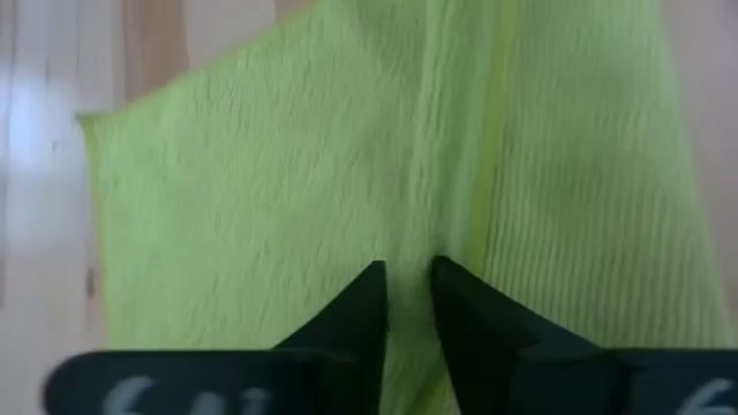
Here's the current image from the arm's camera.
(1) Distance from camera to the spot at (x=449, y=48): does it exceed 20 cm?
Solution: No
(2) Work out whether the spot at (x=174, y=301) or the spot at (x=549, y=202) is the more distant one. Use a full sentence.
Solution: In this photo, of the spot at (x=174, y=301) and the spot at (x=549, y=202), the more distant one is the spot at (x=174, y=301).
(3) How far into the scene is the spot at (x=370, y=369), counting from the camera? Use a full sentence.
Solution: The z-distance from the camera to the spot at (x=370, y=369) is 6.5 cm.
